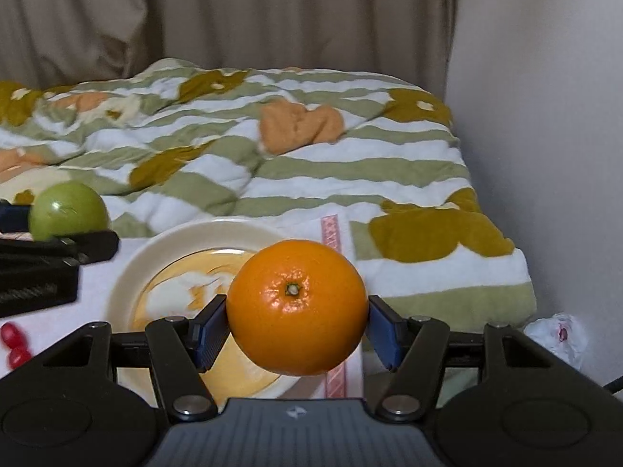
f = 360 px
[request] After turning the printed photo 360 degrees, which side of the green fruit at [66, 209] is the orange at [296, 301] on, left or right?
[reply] right
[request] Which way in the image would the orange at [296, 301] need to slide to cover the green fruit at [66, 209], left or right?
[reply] left
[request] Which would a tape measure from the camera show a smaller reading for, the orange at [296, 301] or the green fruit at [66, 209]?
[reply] the orange
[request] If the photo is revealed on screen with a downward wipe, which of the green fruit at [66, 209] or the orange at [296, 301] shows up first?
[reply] the green fruit
